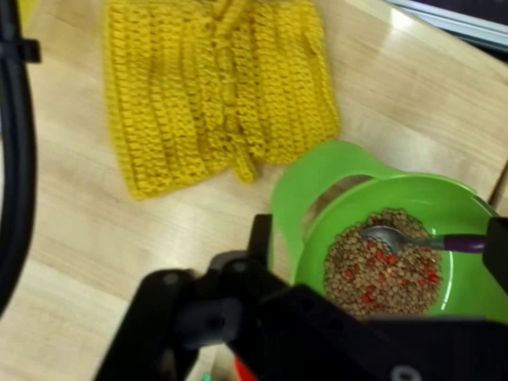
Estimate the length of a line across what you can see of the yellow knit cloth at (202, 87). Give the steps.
True size ≈ 18.6 cm
Endpoints: (106, 102), (327, 68)
Apparent size = √((327 - 106)² + (102 - 68)²) = 224 px
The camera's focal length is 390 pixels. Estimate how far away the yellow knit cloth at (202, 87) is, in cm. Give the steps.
Distance from the camera = focal length × true size / apparent size = 390 × 18.6 / 224 = 32.4 cm
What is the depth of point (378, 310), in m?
0.366
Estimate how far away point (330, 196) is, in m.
0.321
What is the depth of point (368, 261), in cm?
36.2
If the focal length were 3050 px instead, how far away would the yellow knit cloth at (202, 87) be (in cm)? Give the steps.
Distance from the camera = focal length × true size / apparent size = 3050 × 18.6 / 224 = 253.3 cm
